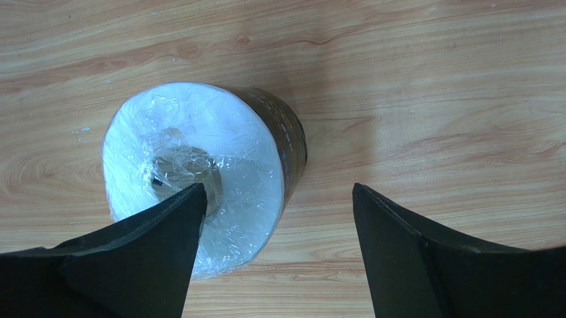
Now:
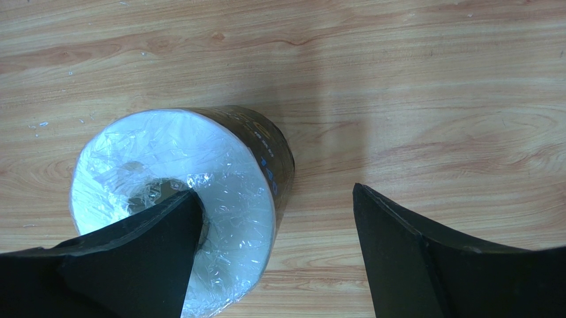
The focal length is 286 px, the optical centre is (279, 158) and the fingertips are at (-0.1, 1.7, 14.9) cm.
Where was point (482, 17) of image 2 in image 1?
[506, 6]
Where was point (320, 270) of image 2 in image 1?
[347, 261]
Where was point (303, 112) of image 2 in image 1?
[327, 109]
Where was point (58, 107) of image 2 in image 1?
[98, 113]
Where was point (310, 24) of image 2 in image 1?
[332, 24]
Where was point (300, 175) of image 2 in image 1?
[325, 169]
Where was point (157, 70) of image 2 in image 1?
[187, 75]
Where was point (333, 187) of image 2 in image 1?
[358, 180]
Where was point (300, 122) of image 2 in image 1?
[324, 118]
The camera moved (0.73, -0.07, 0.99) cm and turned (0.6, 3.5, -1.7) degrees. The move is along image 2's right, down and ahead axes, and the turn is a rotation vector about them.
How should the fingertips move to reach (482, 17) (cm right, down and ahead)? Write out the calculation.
In image 1: (506, 6)
Lens distortion: small
With the camera's turn undone = (506, 6) rotated by (-0.6, -3.5, 1.7) degrees = (482, 23)
Parallax in y = 23 - 17 = 6 px, too small to triangulate
Depth by eye ≈ 18.6 cm
Right of the camera ≈ 13.4 cm
Down from the camera ≈ -9.3 cm
From the fingertips = (right, down, depth) - fingertips = (13.4, -9.3, 18.6) - (-0.1, 1.7, 14.9) = (13.5, -11.0, 3.7) cm
Between the fingers? no
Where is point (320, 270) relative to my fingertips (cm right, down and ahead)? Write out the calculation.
In image 1: (347, 261)
Lens distortion: small
With the camera's turn undone = (347, 261) rotated by (-0.6, -3.5, 1.7) degrees = (326, 265)
Parallax in x = 326 - 320 = 6 px, too small to triangulate
Depth by eye ≈ 23.4 cm
Right of the camera = (x - centre x) · depth / focal length = (320 - 279) · 23.4 / 286 = 3.4 cm
Down from the camera = (y - centre y) · depth / focal length = (270 - 158) · 23.4 / 286 = 9.2 cm
From the fingertips = (right, down, depth) - fingertips = (3.4, 9.2, 23.4) - (-0.1, 1.7, 14.9) = (3.5, 7.5, 8.5) cm
Between the fingers? no
